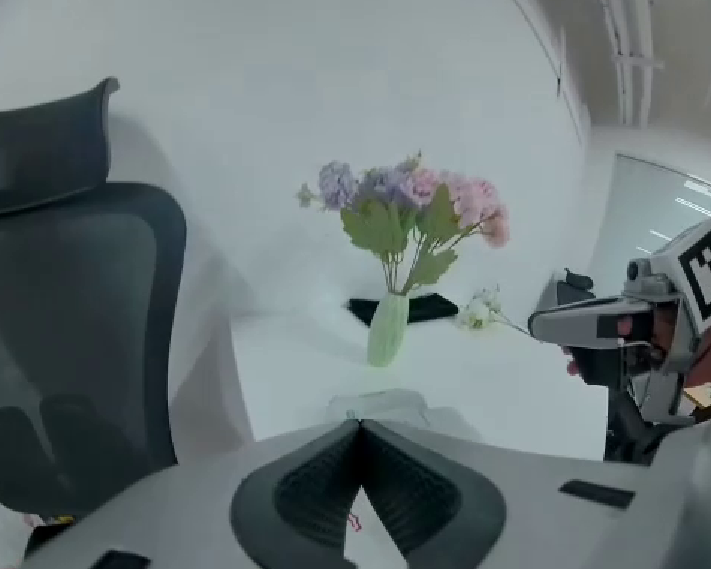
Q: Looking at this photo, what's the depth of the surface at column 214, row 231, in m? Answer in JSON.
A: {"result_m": 0.365}
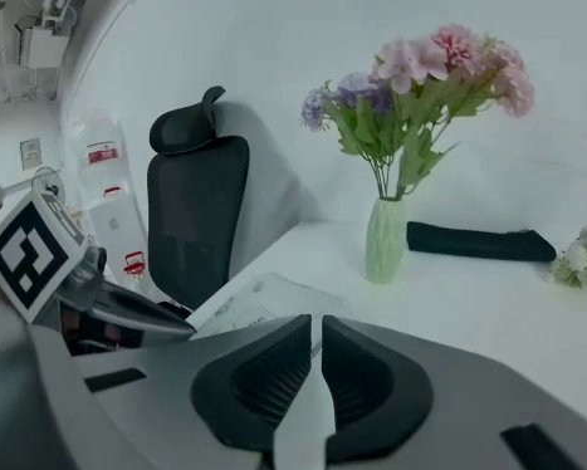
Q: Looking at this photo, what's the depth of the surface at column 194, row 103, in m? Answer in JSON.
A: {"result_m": 0.552}
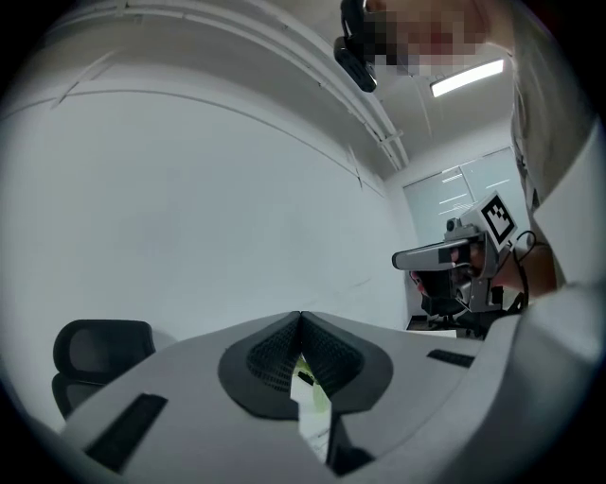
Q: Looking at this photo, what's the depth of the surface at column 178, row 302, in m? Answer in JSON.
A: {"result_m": 0.331}
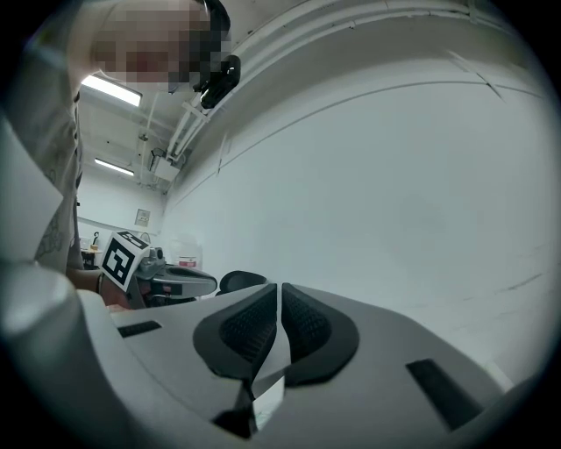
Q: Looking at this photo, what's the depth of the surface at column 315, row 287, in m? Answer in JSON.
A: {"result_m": 0.528}
